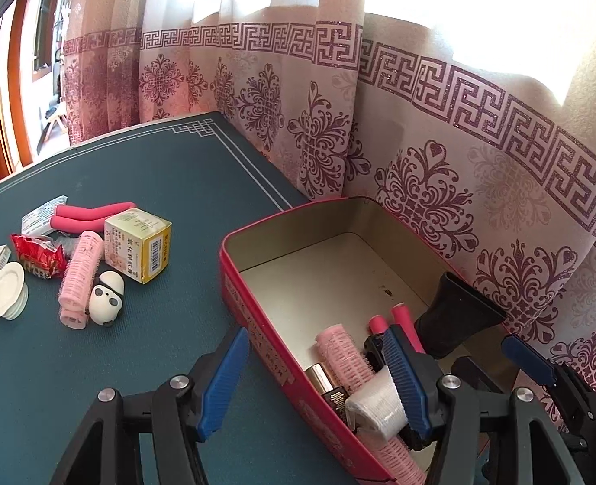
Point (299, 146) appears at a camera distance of 335 mm.
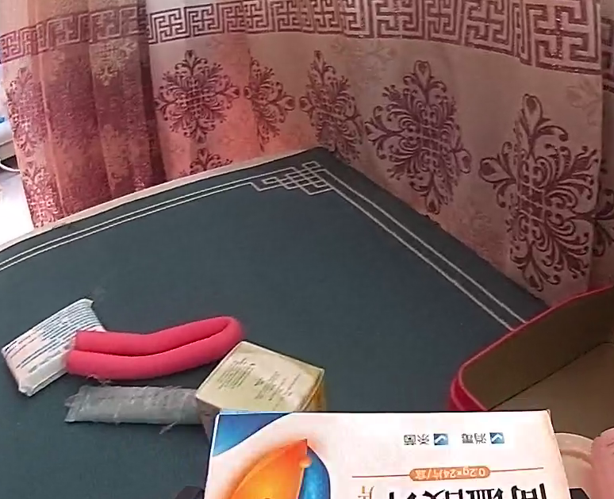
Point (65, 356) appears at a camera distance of 290 mm.
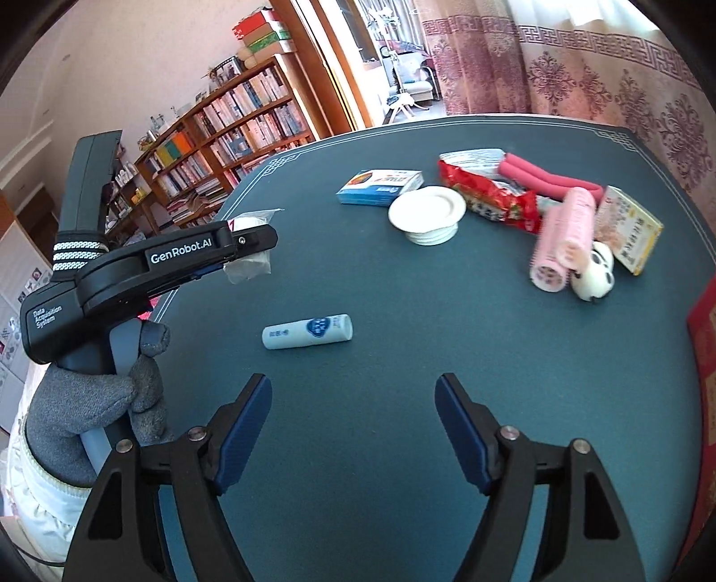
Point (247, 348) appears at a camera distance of 225 mm.
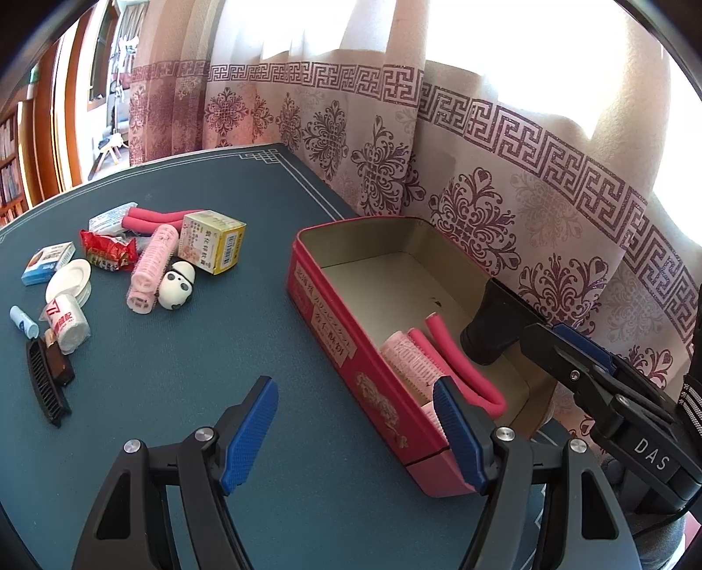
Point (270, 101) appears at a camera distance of 454 mm.
